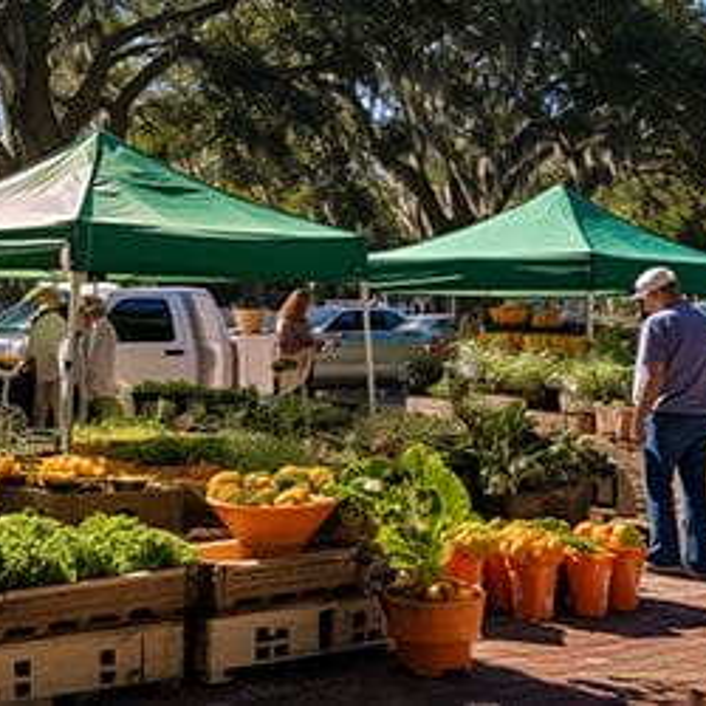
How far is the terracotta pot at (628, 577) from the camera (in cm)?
769.5
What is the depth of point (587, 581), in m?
7.500
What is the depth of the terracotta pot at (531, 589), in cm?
742.6
